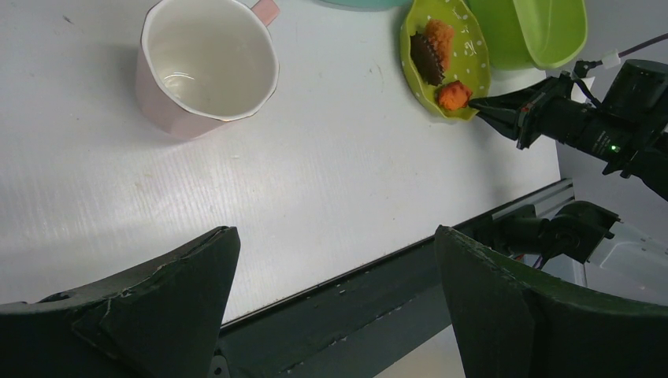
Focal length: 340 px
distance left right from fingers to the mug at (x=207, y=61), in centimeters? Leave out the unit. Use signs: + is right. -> -10.6
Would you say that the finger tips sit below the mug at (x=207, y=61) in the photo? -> yes
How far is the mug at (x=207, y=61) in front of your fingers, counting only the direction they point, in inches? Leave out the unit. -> 7.0
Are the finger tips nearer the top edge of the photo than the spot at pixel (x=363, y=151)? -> no
